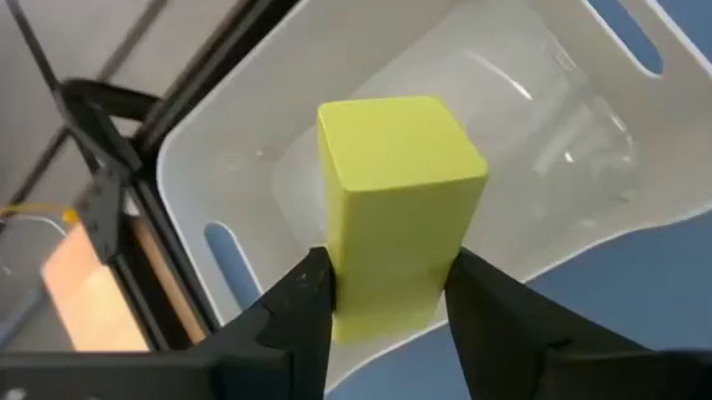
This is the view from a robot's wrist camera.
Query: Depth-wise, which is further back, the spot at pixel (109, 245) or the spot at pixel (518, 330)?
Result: spot at pixel (109, 245)
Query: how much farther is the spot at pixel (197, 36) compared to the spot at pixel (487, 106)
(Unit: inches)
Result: 45.1
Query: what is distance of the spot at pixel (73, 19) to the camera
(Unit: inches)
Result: 64.2
